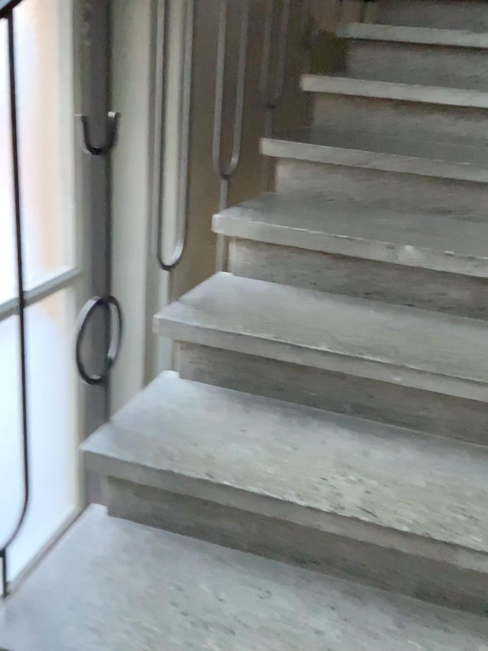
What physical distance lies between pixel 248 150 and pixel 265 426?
5.83 ft

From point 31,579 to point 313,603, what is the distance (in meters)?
0.50

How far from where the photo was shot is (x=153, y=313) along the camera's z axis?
2340 millimetres

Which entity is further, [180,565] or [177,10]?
[177,10]

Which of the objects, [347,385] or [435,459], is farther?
[347,385]

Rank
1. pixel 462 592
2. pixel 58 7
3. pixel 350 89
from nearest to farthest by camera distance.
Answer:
pixel 462 592 < pixel 58 7 < pixel 350 89

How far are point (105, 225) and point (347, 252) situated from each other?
2.79 ft

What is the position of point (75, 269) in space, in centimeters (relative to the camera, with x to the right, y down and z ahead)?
(-36, -12, 154)

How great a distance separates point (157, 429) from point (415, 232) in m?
0.80

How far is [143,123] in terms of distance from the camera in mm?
2164

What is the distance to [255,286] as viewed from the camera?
1.82 metres

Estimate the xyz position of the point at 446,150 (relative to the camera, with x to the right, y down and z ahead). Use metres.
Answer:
(0.59, -0.51, 2.07)

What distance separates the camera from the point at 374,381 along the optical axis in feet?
4.91

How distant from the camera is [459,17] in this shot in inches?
98.5

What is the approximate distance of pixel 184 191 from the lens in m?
2.43

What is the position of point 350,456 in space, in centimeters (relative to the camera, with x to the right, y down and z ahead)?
(21, 26, 141)

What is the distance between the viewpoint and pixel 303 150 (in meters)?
2.04

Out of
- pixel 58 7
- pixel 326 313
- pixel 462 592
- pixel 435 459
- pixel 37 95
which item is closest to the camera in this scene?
pixel 462 592

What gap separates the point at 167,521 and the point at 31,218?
111 centimetres

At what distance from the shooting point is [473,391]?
143cm

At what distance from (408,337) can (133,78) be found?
3.82 ft

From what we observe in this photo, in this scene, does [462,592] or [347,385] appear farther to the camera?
[347,385]

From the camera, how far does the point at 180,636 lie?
3.90 ft
